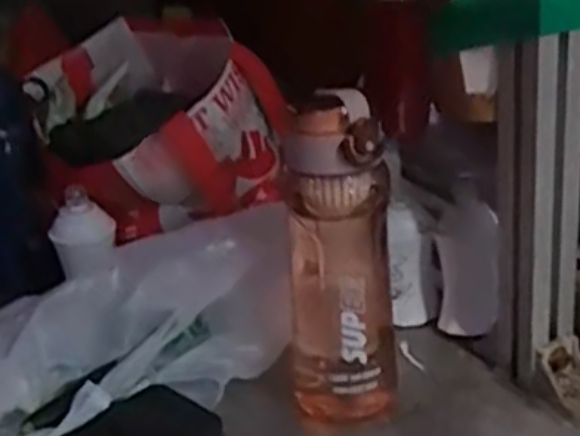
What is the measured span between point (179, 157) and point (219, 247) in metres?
0.14

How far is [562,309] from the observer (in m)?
0.67

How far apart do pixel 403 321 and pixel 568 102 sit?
26.6cm

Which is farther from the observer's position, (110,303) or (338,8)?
(338,8)

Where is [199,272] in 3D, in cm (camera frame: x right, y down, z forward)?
(-7.0, 4.2, 70.4)

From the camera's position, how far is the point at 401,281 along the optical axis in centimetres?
79.0

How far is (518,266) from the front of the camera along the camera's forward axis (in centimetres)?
65.4

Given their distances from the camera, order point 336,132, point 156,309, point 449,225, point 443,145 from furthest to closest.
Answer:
point 443,145, point 449,225, point 156,309, point 336,132

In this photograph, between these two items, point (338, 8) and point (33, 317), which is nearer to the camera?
point (33, 317)

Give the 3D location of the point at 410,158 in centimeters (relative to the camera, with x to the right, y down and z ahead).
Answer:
(15.6, -7.7, 117.9)

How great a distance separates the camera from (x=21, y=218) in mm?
1061

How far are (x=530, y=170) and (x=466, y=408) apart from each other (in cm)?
18.6

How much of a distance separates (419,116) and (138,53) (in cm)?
36.2

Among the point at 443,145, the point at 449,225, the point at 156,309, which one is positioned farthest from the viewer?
the point at 443,145

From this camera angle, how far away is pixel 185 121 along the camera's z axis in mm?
797

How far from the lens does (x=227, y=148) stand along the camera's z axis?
32.78 inches

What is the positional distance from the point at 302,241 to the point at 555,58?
0.687 feet

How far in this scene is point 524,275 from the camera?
649 mm

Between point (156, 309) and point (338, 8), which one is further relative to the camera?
point (338, 8)

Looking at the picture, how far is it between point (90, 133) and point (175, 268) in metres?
0.27

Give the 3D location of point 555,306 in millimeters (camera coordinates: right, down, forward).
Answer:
(196, 65, 662)

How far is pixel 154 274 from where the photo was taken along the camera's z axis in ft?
2.27

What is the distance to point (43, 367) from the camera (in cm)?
70.7
